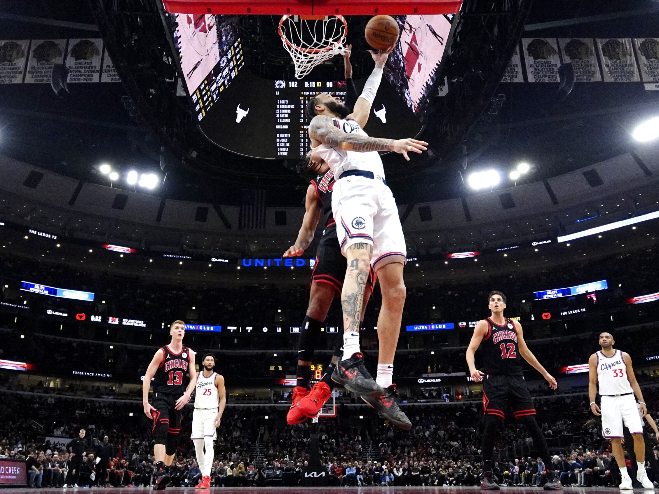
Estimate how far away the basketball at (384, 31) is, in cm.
473.8
